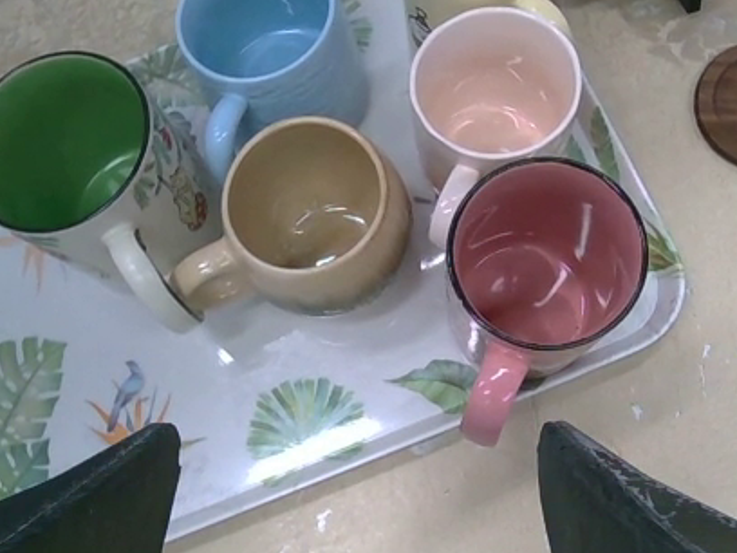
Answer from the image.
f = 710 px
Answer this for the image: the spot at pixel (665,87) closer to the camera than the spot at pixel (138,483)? no
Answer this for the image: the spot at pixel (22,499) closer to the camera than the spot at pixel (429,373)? yes
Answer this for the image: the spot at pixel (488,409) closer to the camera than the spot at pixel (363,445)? yes
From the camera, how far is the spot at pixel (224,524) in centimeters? 40.9 centimetres
